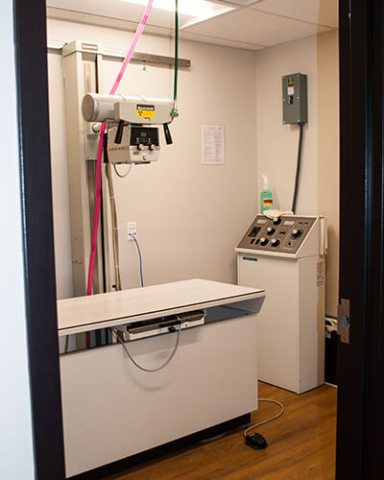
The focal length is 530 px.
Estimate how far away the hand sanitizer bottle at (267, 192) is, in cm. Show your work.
Edge pixels: (263, 174), (263, 213)
True size: about 30.3 cm
Size in the image = 213 - 174 = 39 px
Distance = focal length * true size / size in the image = 530 * 30.3 / 39 = 411.8 cm
